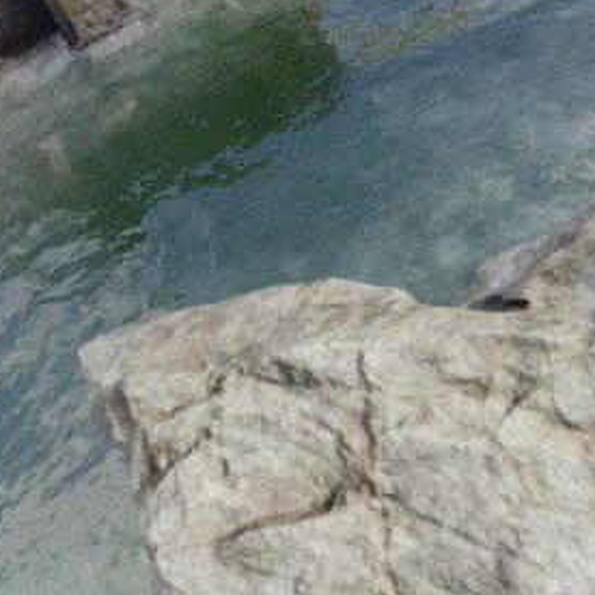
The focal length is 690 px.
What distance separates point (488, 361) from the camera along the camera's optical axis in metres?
7.39

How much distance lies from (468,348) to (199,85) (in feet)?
50.0

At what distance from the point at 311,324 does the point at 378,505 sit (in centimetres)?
217

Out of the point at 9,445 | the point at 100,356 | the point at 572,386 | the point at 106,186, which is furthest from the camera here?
the point at 106,186

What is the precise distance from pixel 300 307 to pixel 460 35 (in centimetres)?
1240

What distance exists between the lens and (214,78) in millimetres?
20050

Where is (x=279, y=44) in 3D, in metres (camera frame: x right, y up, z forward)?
(-0.54, 7.89, 20.45)

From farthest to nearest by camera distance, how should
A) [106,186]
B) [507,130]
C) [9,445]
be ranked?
[106,186], [507,130], [9,445]

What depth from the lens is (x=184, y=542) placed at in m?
8.50

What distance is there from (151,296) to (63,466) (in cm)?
383

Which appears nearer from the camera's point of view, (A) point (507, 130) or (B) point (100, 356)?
(B) point (100, 356)

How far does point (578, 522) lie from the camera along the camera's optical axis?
23.3ft

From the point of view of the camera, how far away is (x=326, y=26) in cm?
2030

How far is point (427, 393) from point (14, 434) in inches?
375

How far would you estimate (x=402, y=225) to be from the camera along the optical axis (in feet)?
46.0

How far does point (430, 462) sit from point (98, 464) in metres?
7.37

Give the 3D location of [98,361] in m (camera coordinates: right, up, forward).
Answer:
(-3.37, -0.99, 12.23)

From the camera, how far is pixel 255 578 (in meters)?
8.19

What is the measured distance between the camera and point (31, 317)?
16.0 m

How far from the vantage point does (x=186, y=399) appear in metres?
8.83

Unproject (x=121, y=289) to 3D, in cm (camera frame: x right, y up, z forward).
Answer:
(-386, 28, 1566)

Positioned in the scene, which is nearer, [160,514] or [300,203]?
[160,514]

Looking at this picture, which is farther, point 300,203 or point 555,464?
point 300,203
